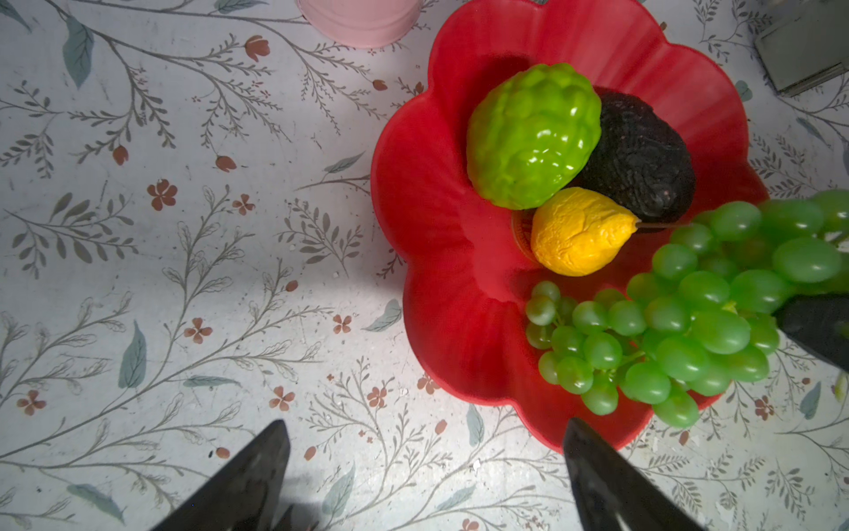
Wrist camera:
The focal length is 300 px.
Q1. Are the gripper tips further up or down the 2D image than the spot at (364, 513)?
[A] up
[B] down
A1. [A] up

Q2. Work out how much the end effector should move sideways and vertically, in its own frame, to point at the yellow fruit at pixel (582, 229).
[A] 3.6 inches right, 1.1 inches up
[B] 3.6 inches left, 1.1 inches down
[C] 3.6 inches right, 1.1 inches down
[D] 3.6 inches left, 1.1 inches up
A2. [A] 3.6 inches right, 1.1 inches up

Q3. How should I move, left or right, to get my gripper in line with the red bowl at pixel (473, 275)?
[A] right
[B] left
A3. [A] right

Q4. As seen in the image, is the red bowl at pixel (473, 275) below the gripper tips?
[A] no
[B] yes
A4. [A] no

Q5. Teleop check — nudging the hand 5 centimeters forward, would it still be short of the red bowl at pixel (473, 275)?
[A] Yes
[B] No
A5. [A] Yes

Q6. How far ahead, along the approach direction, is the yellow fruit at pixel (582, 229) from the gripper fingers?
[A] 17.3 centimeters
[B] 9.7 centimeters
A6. [B] 9.7 centimeters

